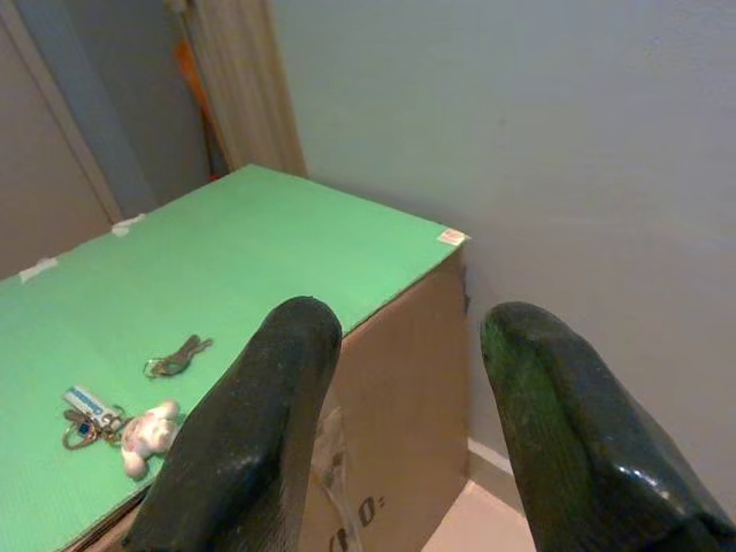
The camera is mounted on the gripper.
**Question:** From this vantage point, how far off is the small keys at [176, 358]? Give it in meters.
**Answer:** I'd estimate 0.410 meters.

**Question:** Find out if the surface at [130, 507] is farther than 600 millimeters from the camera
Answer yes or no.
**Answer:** no

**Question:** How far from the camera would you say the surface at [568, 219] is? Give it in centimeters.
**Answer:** Roughly 44.6 centimeters.

